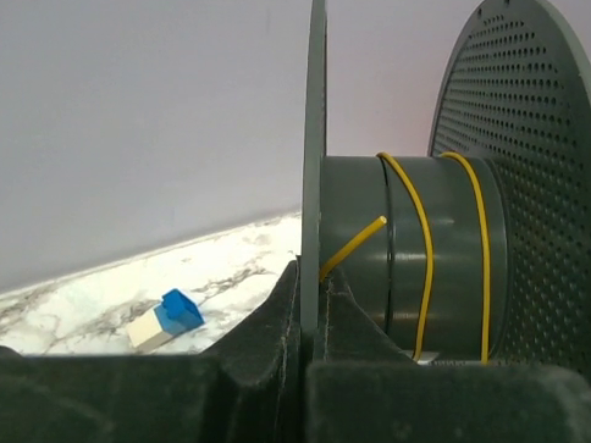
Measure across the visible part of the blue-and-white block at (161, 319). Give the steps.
Actual size ≈ 4.3 cm
Edge pixels: (155, 307), (170, 338)
Apparent size = √((170 - 155)² + (338 - 307)²) = 34 px
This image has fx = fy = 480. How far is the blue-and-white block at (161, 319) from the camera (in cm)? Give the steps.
Depth = focal length × actual size / apparent size = 480 × 4.3 / 34 = 60.7 cm
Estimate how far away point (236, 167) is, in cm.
62.0
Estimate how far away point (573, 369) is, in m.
0.125
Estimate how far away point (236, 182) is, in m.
0.645
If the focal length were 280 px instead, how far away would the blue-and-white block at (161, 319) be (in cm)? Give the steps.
Depth = focal length × actual size / apparent size = 280 × 4.3 / 34 = 35.4 cm
